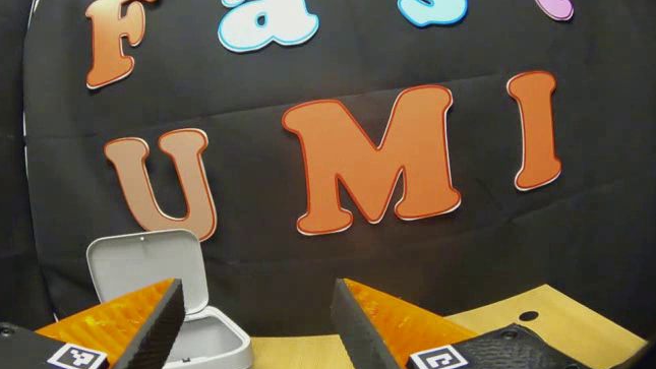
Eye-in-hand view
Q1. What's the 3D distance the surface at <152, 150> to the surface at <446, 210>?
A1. around 751 mm

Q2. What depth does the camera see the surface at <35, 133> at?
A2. around 688 mm

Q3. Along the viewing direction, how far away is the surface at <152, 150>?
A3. around 736 mm

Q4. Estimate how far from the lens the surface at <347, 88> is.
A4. around 698 mm

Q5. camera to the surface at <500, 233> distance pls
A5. around 780 mm

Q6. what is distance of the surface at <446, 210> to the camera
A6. around 751 mm

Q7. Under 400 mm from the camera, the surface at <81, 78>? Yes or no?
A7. no

